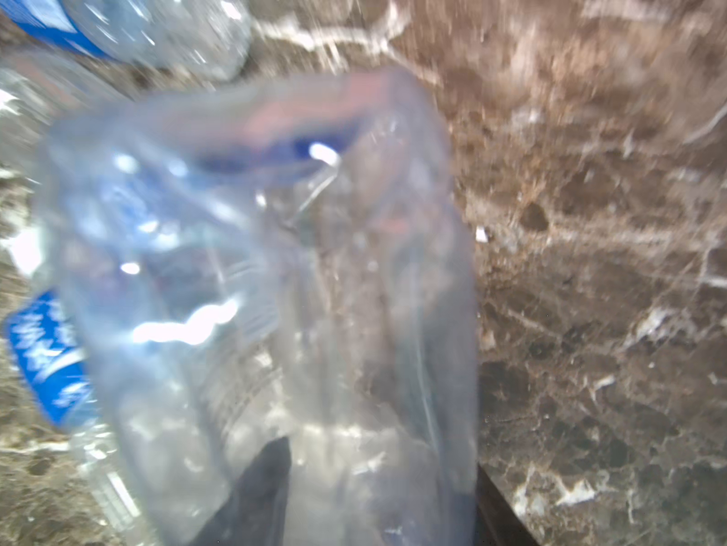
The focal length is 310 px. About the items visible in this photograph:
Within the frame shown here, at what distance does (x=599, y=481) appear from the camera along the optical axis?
155 millimetres

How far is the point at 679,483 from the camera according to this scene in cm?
15.1

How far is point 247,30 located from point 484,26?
0.150 m

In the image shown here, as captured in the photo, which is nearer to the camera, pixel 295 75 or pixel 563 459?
pixel 563 459

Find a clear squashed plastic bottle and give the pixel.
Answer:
[260, 283]

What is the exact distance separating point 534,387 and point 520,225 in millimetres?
83

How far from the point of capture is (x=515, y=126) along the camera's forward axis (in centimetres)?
18.0

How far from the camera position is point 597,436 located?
0.157m

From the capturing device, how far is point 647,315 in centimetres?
16.2

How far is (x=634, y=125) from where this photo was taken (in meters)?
0.174

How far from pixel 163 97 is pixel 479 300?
0.692 ft

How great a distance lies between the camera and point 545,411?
0.529ft

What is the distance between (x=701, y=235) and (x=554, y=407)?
117 millimetres

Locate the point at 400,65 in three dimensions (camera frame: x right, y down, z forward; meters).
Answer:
(0.022, -0.119, 0.191)

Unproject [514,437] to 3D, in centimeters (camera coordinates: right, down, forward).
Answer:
(8.0, 8.2, 16.1)

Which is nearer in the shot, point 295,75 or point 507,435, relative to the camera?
point 507,435

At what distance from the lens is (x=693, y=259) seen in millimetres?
163

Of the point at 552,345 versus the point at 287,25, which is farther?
the point at 287,25
